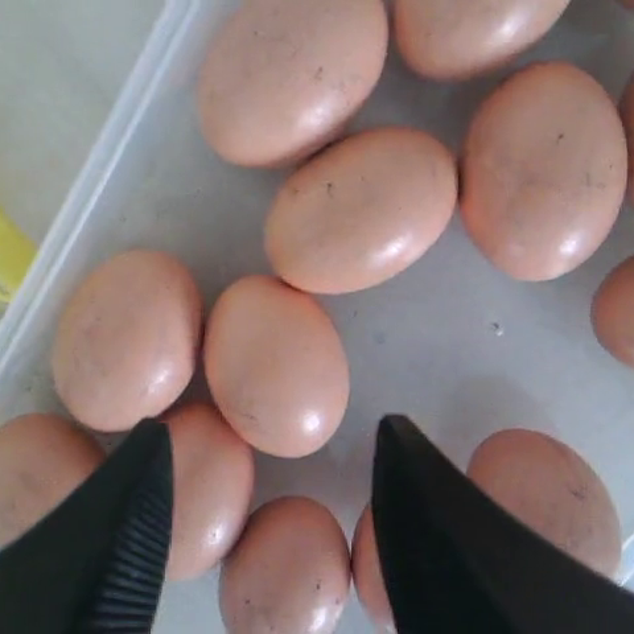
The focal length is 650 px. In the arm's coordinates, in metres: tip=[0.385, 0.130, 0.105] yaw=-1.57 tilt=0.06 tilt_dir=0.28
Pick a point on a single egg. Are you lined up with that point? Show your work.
Single egg: at (276, 366)
Where the gripper would land: (276, 346)
Error right in the picture ≈ 0.000 m
Error up in the picture ≈ -0.005 m
Picture right, in the arm's axes = (cos(yaw), sin(yaw)) = (cos(-1.57), sin(-1.57)) = (0.001, -1.000)
Picture up, in the arm's axes = (-sin(yaw), cos(yaw)) = (1.000, 0.001)
Move = error right × picture right + error up × picture up = 0.000 × (0.001, -1.000) + (-0.005) × (1.000, 0.001) = (-0.005, 0.000) m
Goal = tip + move = (0.385, 0.130) + (-0.005, 0.000) = (0.380, 0.130) m
Distance to move = √((-0.005)² + 0.000²) = 0.005 m
Lined up (within 0.02 m)? 0.005 < 0.02, so yes
